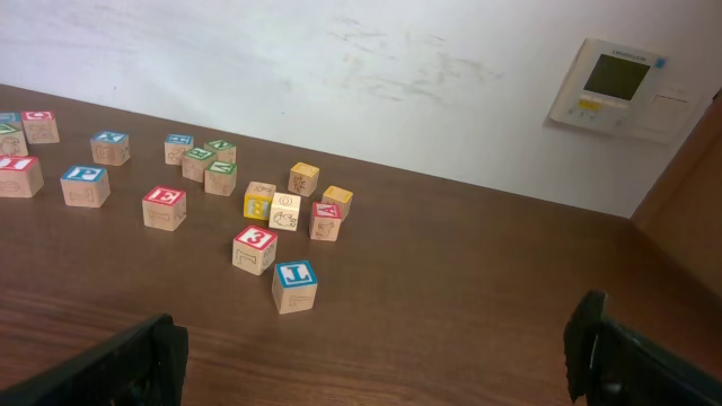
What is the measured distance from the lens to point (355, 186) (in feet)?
1.769

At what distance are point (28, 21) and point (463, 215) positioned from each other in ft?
2.261

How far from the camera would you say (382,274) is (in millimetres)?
383

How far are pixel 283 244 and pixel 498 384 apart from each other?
0.238 meters

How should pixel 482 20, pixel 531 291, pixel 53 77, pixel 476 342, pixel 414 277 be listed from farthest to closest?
pixel 53 77 > pixel 482 20 > pixel 531 291 > pixel 414 277 > pixel 476 342

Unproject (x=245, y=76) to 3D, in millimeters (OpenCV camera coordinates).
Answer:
(-173, -193, 560)

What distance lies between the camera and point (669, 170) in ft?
2.058

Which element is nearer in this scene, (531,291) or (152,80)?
(531,291)

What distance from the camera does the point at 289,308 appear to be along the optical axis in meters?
0.309

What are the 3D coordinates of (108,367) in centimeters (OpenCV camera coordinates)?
(-4.7, 3.1, 6.8)

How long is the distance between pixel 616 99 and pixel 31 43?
2.928 feet

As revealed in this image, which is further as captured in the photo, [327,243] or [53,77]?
[53,77]

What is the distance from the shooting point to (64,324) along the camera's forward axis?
0.843ft

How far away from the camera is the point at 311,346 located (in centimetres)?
28.9

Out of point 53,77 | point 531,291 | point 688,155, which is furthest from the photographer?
point 688,155

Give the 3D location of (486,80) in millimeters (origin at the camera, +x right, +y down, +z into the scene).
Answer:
(198, -187, 561)

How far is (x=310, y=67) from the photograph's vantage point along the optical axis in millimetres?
552

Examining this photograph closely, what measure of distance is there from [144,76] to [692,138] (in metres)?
0.890

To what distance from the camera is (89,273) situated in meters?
0.299

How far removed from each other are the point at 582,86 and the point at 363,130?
13.49 inches

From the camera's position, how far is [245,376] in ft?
0.838

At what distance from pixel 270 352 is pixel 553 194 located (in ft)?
1.923
